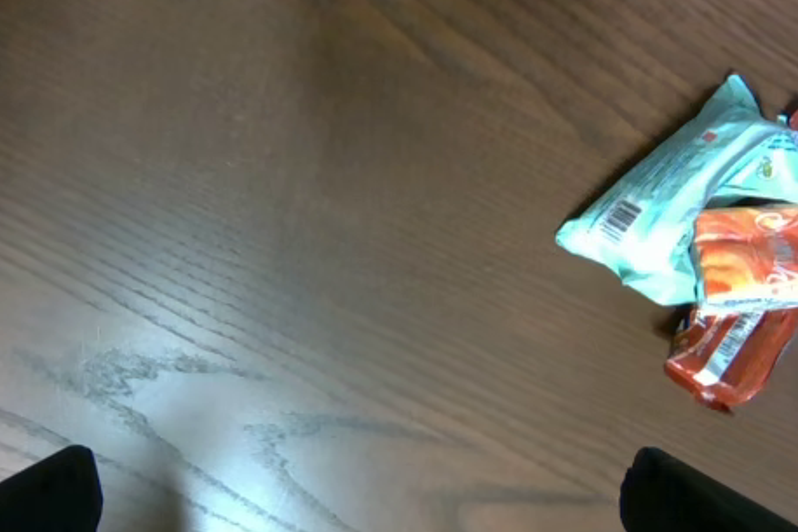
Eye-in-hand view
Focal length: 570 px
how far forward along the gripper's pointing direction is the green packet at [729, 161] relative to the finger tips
19.1 centimeters
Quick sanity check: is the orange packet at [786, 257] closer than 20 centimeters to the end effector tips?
no
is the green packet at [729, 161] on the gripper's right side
yes
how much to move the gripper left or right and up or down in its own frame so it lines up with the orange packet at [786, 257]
right by 20.0 centimeters / down by 3.4 centimeters
